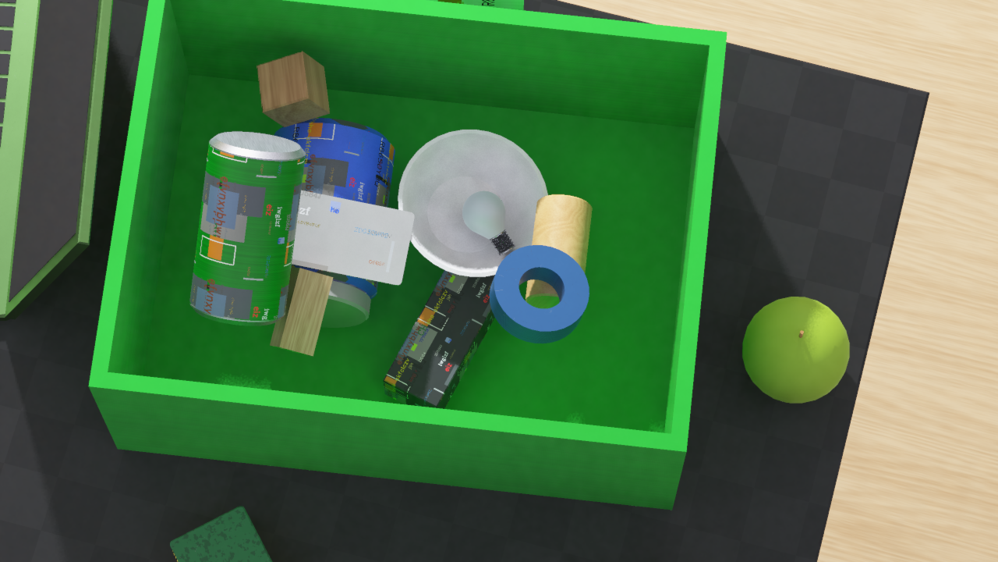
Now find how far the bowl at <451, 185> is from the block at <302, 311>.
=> About 0.5ft apart.
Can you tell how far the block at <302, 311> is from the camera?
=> 7.1ft, roughly.
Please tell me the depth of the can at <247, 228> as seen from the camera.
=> Estimated at 6.9ft.
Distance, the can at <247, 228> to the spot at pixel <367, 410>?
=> My estimate is 0.5ft.
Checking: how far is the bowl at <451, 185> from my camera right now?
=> It's about 7.4ft away.
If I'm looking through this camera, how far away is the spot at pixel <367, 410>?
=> Estimated at 6.8ft.
